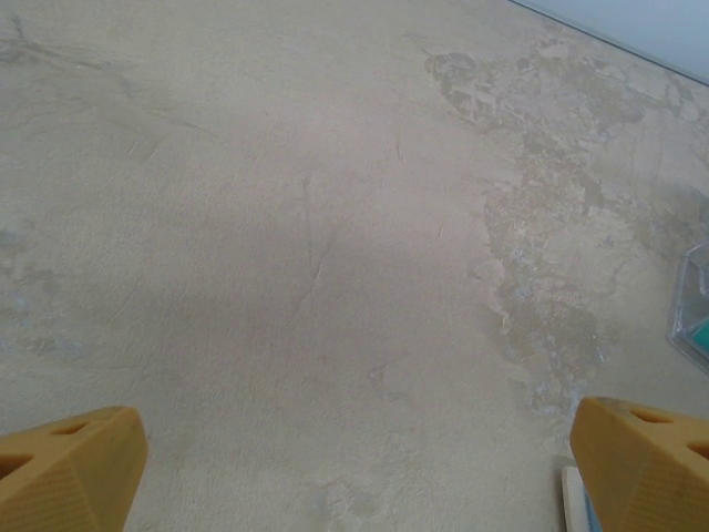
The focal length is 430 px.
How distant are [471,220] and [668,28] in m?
0.49

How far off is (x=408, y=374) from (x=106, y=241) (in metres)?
0.16

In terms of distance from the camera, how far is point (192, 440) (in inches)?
6.86

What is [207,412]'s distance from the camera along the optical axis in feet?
0.59

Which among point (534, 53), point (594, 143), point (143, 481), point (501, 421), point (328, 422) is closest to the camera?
point (143, 481)

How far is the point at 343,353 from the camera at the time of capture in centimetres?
21.2

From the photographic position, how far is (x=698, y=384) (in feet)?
0.94

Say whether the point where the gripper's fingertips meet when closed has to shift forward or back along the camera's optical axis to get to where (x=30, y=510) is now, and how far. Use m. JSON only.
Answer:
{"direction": "back", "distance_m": 0.030}

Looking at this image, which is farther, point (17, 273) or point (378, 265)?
point (378, 265)

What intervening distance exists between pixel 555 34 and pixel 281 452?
470mm

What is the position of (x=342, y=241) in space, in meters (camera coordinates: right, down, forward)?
(-0.004, -0.012, 0.241)

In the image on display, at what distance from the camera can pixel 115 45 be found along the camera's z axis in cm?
24.8

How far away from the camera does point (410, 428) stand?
0.21 meters

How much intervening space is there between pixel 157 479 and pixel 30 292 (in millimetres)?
93

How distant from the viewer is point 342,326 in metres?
0.22

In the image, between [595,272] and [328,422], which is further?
[595,272]

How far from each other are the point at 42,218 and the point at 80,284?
37 mm

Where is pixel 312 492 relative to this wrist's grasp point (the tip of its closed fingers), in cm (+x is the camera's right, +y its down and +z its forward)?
(-1.6, 6.2, 8.7)

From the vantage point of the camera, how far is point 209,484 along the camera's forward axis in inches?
6.67

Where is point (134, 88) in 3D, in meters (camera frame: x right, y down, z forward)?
(-0.121, -0.098, 0.240)

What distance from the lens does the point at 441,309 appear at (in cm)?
24.3

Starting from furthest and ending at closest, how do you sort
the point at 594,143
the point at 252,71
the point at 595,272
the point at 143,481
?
1. the point at 594,143
2. the point at 595,272
3. the point at 252,71
4. the point at 143,481

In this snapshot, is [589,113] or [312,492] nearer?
[312,492]

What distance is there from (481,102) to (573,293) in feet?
0.54

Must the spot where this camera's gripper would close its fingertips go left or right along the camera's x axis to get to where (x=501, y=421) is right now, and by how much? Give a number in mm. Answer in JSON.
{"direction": "right", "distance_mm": 78}

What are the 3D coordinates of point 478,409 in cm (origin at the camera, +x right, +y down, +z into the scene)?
(6.6, 7.6, 22.3)

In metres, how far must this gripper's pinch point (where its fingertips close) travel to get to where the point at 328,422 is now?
0.11
